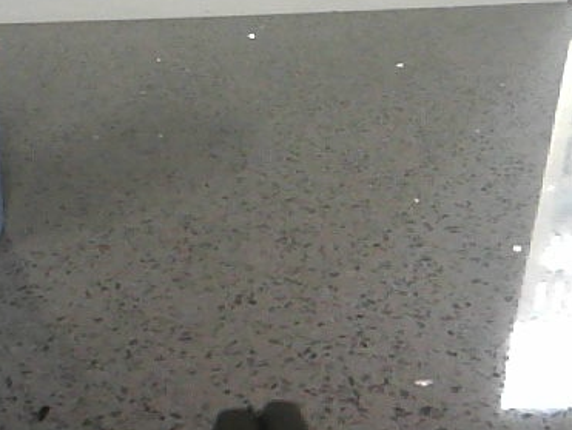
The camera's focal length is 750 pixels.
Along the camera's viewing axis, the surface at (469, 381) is 20.3 cm out.
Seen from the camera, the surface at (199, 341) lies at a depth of 22.0 cm.
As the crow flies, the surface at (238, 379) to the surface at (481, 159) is 17.0 cm.
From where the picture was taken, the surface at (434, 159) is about 32.8 cm away.
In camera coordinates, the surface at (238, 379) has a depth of 20.5 cm.
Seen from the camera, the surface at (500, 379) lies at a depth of 20.3 cm.
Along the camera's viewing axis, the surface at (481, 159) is 32.7 cm out.
